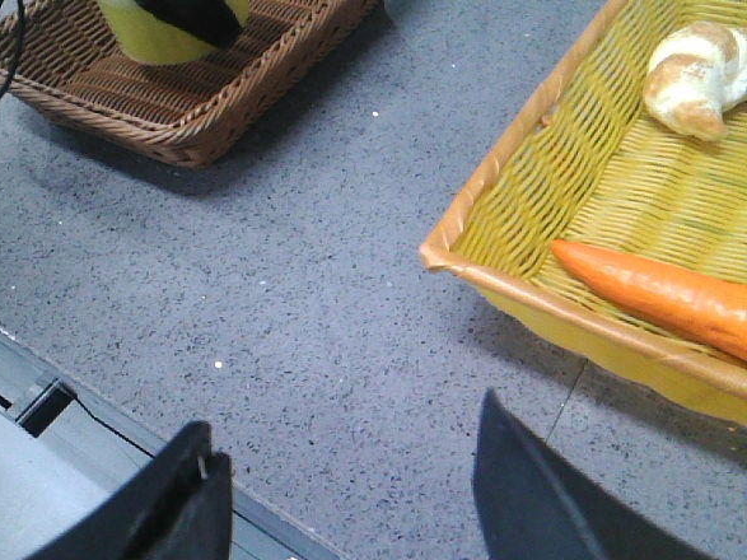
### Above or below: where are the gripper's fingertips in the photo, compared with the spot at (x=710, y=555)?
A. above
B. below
A

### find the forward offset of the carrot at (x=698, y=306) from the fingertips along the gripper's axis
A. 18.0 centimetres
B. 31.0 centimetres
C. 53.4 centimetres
A

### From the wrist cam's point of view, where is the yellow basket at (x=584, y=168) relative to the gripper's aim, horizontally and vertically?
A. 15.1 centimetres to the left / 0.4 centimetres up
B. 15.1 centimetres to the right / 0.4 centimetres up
B

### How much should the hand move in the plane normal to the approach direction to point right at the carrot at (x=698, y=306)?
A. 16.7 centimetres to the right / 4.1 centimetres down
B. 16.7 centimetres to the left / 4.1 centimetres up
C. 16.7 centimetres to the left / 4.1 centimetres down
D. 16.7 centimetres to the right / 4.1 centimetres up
A

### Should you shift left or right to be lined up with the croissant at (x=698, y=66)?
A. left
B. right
B

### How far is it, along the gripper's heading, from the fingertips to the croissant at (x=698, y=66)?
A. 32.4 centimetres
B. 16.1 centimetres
A

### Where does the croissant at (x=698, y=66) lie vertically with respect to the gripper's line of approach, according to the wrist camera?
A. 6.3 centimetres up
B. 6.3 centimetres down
A

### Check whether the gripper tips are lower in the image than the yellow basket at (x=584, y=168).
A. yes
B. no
A

